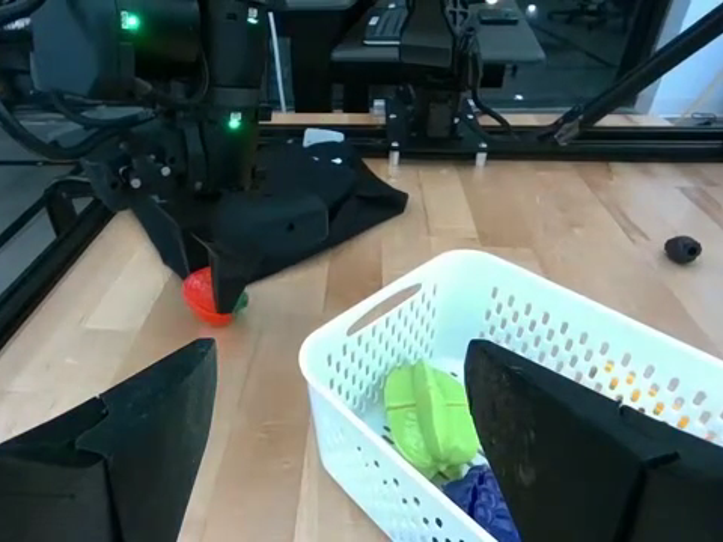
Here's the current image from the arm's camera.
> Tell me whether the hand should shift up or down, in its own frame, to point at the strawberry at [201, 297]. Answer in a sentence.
Move down.
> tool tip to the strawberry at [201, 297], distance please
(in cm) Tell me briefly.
Something like 26.7 cm.
